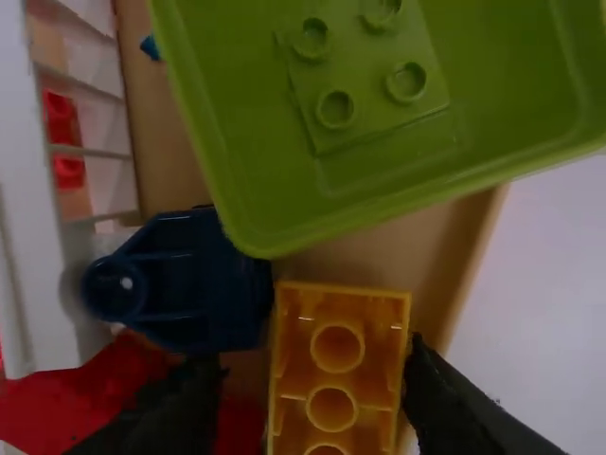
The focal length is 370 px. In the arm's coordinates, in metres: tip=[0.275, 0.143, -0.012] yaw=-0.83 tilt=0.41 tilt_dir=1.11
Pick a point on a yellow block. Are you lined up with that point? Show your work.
Yellow block: pixel (335, 377)
Going straight down, the gripper lands at: (313, 365)
Gap right in the picture ~ 0.006 m
Gap up in the picture ~ 0.001 m
Picture right, in the arm's axes = (cos(yaw), sin(yaw)) = (cos(-0.83), sin(-0.83)) = (0.675, -0.738)
Picture up, in the arm's axes = (-sin(yaw), cos(yaw)) = (0.738, 0.675)
Move = gap right * picture right + gap up * picture up = 0.006 * (0.675, -0.738) + 0.001 * (0.738, 0.675) = (0.005, -0.004) m
New position = tip + move = (0.275, 0.143) + (0.005, -0.004) = (0.280, 0.139) m
Distance to move = sqrt(0.005**2 + (-0.004)**2) = 0.006 m
Lined up (within 0.02 m)? 0.006 < 0.02, so yes
